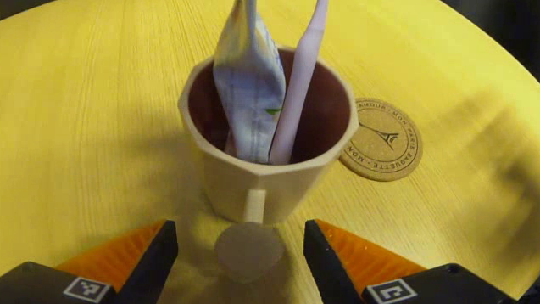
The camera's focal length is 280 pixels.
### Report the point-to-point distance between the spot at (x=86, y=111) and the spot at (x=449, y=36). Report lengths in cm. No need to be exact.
54 cm

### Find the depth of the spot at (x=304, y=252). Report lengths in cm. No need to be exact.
16 cm

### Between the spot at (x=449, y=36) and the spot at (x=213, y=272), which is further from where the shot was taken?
the spot at (x=449, y=36)

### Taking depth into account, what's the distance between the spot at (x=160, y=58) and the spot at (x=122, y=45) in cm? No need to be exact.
6 cm

